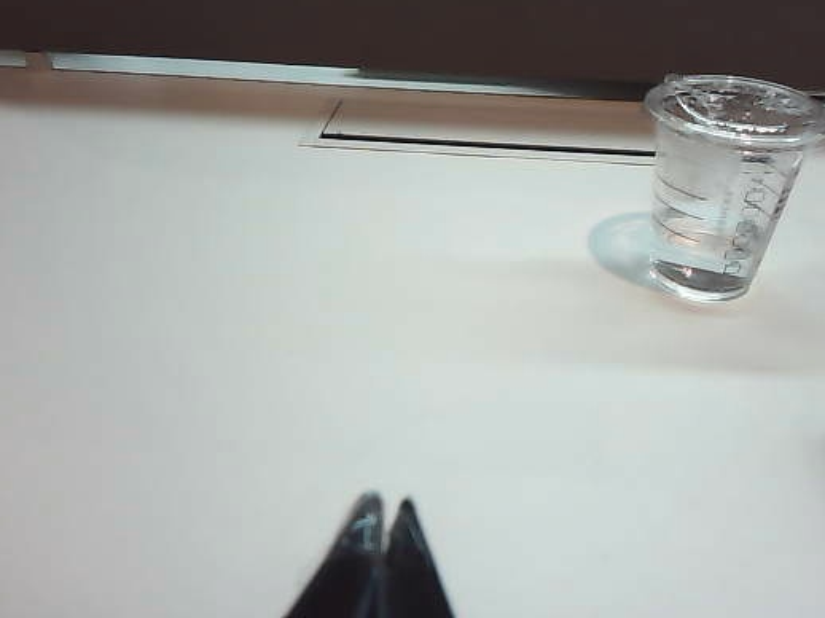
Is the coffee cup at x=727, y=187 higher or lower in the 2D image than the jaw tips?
Higher.
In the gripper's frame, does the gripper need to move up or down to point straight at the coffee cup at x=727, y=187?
Down.
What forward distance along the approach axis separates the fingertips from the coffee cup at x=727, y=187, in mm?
288 millimetres.
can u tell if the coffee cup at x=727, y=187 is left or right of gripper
Right.
